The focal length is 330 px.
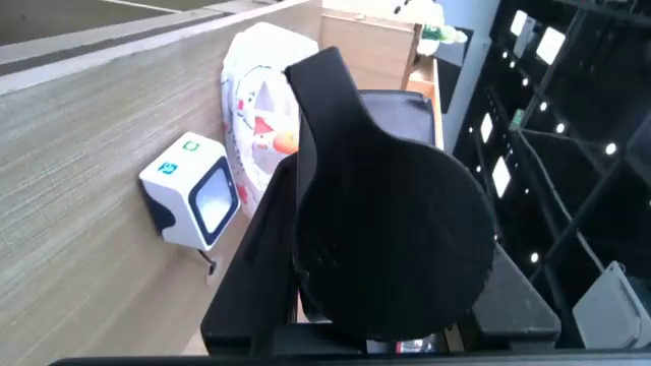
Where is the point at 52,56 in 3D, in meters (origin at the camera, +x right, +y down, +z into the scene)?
(-0.275, -0.124, 0.331)

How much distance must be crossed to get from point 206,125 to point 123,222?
17.5 centimetres

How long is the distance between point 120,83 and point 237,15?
0.25m

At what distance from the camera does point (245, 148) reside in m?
0.50

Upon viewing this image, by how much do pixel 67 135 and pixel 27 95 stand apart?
4.3cm

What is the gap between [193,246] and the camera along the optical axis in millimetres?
409

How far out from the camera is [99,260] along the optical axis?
0.33 metres

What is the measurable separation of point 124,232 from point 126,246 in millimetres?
19

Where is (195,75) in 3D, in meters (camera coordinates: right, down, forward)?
(-0.163, -0.131, 0.414)

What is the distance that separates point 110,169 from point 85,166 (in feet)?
0.09

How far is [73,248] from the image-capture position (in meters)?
0.30

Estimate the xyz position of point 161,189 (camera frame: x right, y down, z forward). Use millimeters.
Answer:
(-176, 10, 353)

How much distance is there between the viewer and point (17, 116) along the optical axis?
230 millimetres

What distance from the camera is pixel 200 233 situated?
392 millimetres

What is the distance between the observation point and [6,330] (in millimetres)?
261

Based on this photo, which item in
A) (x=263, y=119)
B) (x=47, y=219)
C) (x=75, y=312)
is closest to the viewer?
(x=47, y=219)

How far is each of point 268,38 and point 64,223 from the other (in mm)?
343

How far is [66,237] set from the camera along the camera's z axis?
0.955ft

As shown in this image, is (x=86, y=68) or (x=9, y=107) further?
(x=86, y=68)

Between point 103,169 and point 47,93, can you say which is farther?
point 103,169

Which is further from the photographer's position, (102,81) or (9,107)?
(102,81)

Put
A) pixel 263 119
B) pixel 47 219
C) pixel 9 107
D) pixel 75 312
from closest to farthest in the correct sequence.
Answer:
pixel 9 107 < pixel 47 219 < pixel 75 312 < pixel 263 119

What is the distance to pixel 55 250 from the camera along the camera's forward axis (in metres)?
0.28
